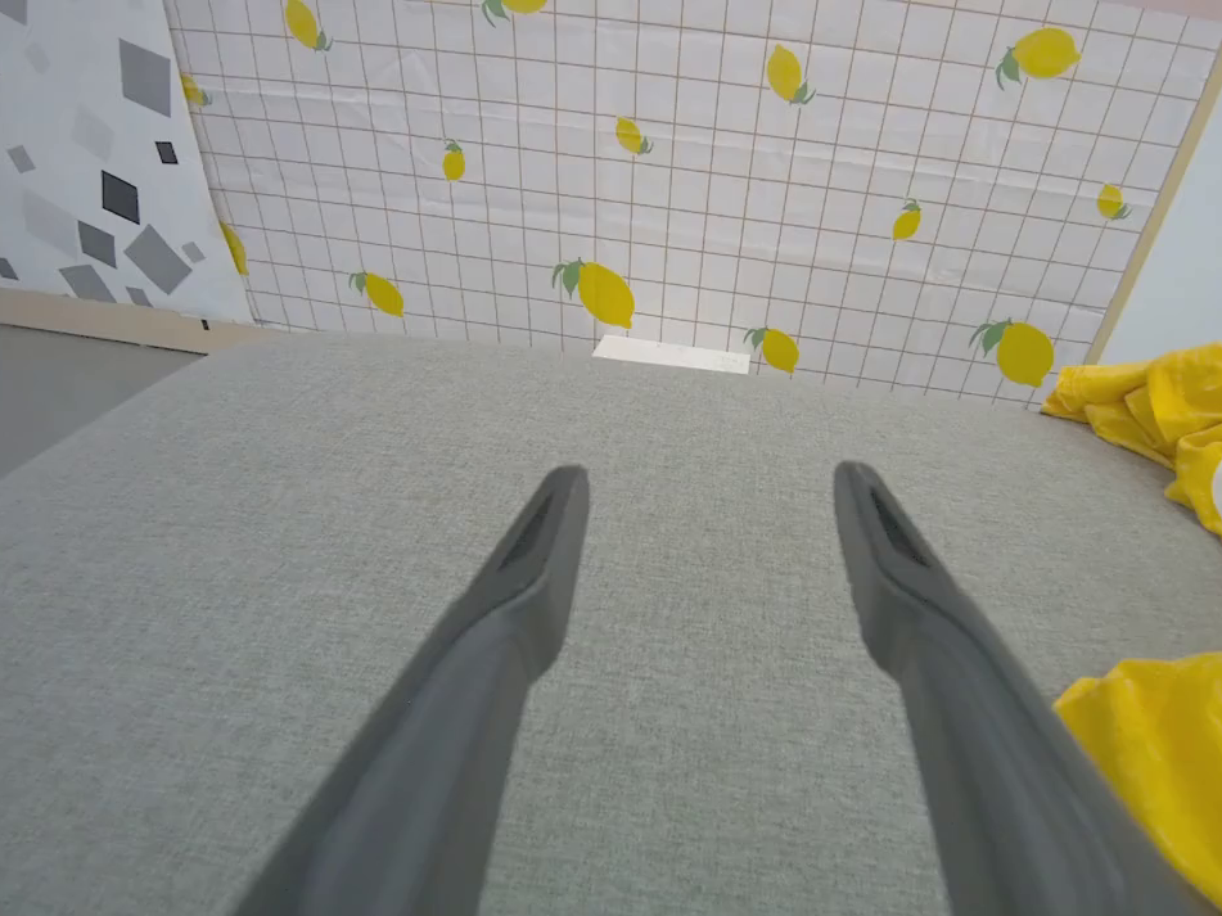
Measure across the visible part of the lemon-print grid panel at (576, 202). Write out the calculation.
Actual size ≈ 124.5 cm
Edge pixels: (215, 202), (1168, 202)
Size in the image = 1168 - 215 = 953 px
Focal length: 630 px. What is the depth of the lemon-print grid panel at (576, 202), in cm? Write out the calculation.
Distance from the camera = focal length * actual size / size in the image = 630 * 124.5 / 953 = 82.3 cm
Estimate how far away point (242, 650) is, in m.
0.196
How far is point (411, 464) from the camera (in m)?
0.279
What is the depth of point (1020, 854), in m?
0.054
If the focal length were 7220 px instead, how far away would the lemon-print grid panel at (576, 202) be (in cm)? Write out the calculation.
Distance from the camera = focal length * actual size / size in the image = 7220 * 124.5 / 953 = 943.2 cm
